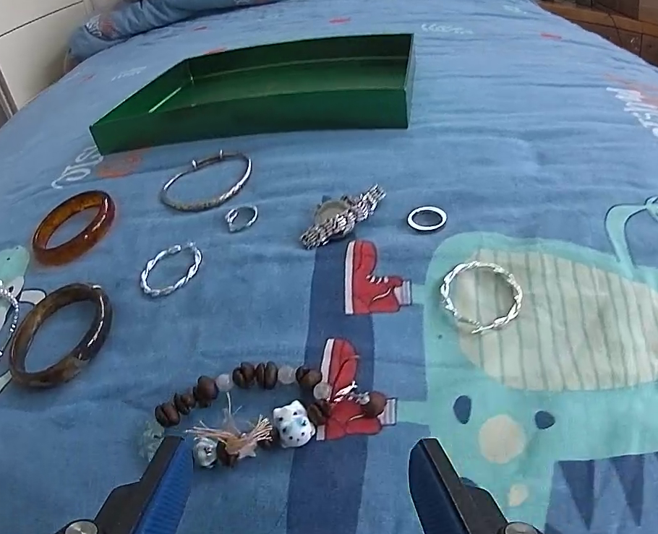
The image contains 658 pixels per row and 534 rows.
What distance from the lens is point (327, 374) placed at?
0.598 ft

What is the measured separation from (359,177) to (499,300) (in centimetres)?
12.8

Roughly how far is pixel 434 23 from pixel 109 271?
2.209 feet

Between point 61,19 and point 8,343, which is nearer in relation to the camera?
point 8,343

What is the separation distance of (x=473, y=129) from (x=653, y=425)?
0.25m

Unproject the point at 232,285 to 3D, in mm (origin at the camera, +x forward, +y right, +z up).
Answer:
(228, -50, -9)

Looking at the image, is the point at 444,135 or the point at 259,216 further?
the point at 444,135

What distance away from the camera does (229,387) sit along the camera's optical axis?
181 millimetres

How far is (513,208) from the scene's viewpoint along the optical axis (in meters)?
0.25

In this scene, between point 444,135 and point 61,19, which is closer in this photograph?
point 444,135

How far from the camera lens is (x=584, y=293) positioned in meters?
0.20

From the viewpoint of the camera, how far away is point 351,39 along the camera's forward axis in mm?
489

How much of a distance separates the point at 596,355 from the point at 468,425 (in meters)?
0.07

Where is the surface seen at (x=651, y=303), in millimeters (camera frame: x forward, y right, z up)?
(185, 165, -12)

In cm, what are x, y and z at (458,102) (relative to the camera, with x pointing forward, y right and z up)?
(37.2, 11.6, 15.0)

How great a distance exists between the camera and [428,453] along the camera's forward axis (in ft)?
0.33

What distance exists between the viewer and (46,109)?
0.73m

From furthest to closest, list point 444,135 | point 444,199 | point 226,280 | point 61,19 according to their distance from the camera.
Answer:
point 61,19
point 444,135
point 444,199
point 226,280

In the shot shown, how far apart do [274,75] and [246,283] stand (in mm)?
358

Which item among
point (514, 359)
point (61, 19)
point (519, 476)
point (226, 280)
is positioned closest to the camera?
point (519, 476)

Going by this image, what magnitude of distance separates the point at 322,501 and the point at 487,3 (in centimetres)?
112.8

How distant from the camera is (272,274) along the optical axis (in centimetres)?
22.9

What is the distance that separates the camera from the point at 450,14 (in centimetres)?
76.0
